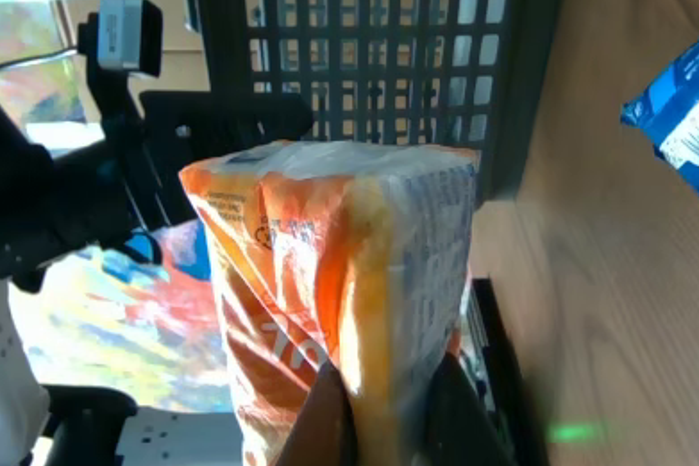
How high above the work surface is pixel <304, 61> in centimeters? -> 19.9 centimetres
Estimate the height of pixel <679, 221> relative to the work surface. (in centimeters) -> 0.0 centimetres
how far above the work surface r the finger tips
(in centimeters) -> 16.1 centimetres
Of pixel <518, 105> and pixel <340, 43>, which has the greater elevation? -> pixel <340, 43>
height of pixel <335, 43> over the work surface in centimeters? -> 17.5 centimetres
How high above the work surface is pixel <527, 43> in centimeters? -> 2.2 centimetres
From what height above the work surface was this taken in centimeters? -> 16.5 centimetres
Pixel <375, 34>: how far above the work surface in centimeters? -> 14.5 centimetres
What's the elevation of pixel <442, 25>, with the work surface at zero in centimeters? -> 9.3 centimetres
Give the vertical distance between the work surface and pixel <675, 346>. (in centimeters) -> 0.0 centimetres
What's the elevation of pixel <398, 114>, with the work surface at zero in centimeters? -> 12.4 centimetres
